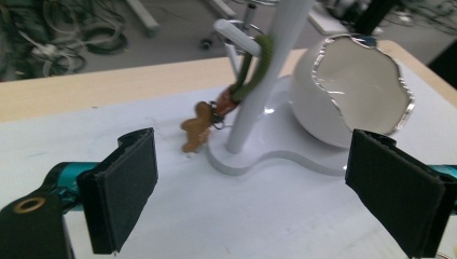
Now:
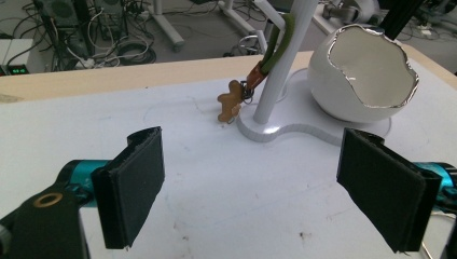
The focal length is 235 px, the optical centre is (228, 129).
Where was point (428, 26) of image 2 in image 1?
[406, 12]
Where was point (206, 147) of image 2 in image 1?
[167, 187]
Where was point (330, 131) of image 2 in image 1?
[314, 157]
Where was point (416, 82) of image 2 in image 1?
[409, 101]
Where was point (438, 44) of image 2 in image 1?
[415, 31]
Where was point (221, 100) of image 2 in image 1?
[186, 128]
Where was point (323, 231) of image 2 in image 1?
out of view
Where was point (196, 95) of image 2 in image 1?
[158, 115]
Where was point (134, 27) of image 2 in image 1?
[101, 7]
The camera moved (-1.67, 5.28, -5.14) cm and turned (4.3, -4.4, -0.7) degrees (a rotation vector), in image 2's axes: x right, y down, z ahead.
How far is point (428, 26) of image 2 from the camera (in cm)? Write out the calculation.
Same point in image 1: (406, 12)
Lens distortion: small
With the camera's turn undone = (406, 12) rotated by (-4.3, 4.4, 0.7) degrees = (431, 29)
Disparity in x = 431 − 428 = 3 px, too small to triangulate
Depth ≈ 257.2 cm
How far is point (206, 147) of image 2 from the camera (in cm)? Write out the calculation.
Same point in image 1: (167, 187)
Lens distortion: small
With the camera's turn undone = (167, 187) rotated by (-4.3, 4.4, 0.7) degrees = (184, 204)
Disparity in y = 204 − 147 = 57 px
Pixels from centre = 204 − 129 = 75 px
Depth = (focal length × move down − pixels from centre × move ahead) / disparity = (235 × 5.28 − 75 × (-5.14)) / 57 = (1240.8 − (-385.5)) / 57 = 1626.3 / 57 = 28.5 cm
